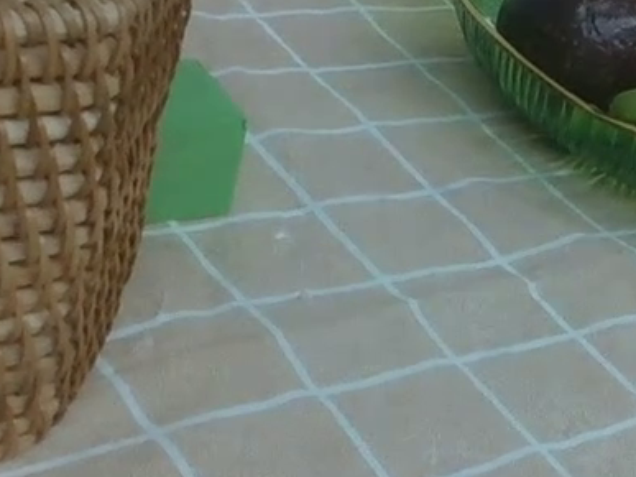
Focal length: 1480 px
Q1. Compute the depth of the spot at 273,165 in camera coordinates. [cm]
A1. 50.9

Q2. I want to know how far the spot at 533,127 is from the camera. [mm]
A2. 584

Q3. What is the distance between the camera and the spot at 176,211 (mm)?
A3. 462

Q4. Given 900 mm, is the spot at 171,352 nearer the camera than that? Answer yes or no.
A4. yes

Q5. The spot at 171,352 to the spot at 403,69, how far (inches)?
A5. 8.8

